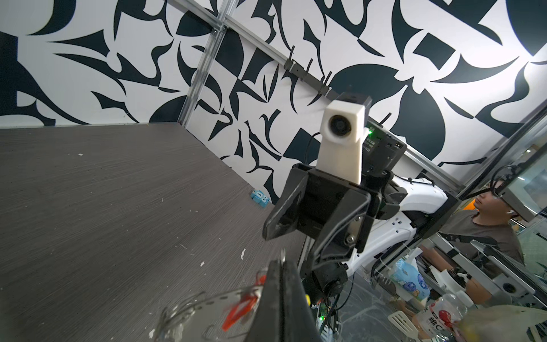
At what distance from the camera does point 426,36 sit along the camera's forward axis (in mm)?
579

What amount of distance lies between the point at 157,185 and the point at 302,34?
0.659 m

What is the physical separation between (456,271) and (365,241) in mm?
1319

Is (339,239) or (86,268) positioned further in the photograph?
(86,268)

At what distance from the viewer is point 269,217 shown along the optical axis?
0.168 m

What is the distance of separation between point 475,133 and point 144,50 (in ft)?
3.448

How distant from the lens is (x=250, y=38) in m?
0.718

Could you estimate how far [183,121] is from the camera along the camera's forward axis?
0.875m

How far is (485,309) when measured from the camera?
1035mm

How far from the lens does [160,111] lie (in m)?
0.769

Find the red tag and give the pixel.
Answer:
(241,308)

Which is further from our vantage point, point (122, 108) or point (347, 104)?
point (122, 108)

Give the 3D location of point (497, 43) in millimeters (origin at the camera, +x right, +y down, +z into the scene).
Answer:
(611, -316, 536)

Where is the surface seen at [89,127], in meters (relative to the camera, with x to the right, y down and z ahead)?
(-0.541, -0.094, 0.540)

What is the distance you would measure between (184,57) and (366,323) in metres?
1.027

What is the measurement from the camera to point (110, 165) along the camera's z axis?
485mm

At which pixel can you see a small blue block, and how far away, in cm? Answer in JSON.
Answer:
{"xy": [260, 198], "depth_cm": 71.7}

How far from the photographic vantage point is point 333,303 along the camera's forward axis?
0.502 m

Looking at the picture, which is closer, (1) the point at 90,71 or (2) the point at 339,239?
(2) the point at 339,239
